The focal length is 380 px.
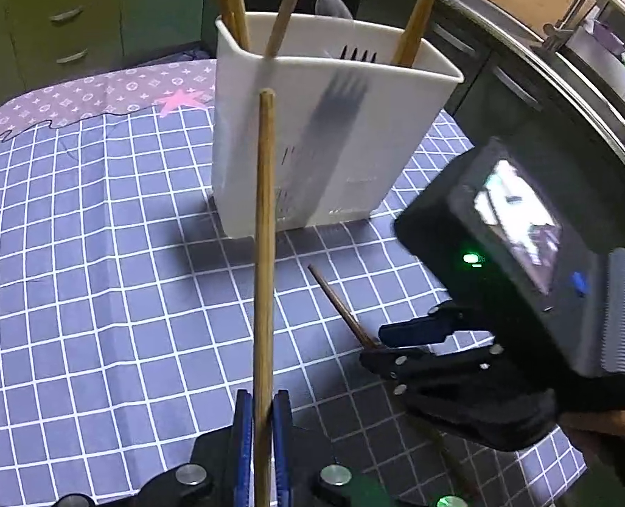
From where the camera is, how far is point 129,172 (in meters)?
0.296

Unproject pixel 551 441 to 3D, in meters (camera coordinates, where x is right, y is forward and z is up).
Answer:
(0.234, 0.268, -0.161)

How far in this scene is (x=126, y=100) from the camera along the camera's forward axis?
0.348m

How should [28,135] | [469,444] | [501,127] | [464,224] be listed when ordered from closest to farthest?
[464,224], [469,444], [28,135], [501,127]

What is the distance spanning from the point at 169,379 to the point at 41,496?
0.397 feet

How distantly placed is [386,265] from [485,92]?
27.41 inches

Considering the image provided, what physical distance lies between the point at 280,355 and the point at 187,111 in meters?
0.267

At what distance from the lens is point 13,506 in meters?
0.136

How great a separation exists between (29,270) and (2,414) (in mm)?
112

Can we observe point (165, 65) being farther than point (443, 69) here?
Yes

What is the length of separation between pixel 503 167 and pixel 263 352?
124mm

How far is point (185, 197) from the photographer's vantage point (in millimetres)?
296

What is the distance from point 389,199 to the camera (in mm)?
355

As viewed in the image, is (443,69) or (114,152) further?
(114,152)

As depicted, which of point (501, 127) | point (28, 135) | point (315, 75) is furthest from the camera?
point (501, 127)

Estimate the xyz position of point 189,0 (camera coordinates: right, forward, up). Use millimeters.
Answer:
(-505, 1391, 1214)

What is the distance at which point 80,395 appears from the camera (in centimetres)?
19.3

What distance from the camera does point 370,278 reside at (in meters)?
0.299

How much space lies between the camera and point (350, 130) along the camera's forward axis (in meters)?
0.219

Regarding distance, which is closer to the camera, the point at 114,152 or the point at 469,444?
the point at 469,444

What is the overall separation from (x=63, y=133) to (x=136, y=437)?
11.93 inches

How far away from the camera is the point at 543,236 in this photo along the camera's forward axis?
0.130 m

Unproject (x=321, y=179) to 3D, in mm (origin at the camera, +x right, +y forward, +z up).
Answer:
(7, 254, 51)
